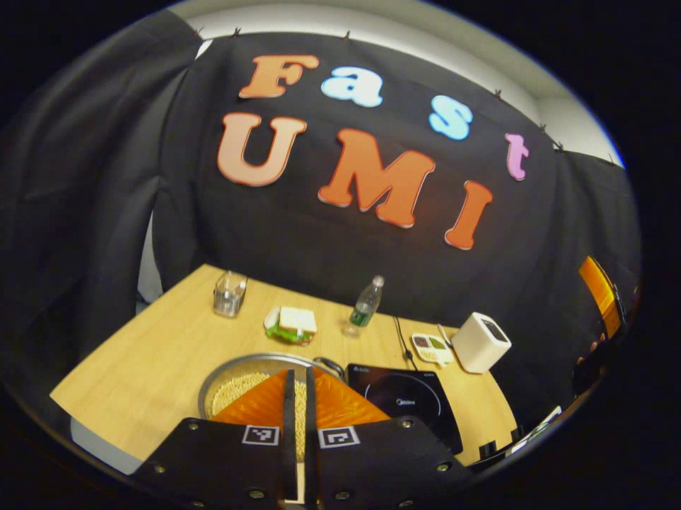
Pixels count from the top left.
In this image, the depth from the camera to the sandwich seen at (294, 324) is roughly 49.3 cm.
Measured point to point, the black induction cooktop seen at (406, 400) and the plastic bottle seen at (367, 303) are 28.2 cm apart.
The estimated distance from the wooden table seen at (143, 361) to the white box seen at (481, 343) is 84.0 cm.
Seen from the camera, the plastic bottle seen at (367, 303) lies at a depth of 54.4 cm.
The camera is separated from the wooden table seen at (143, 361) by 24.7 cm.
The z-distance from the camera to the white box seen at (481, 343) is 54.1 cm.
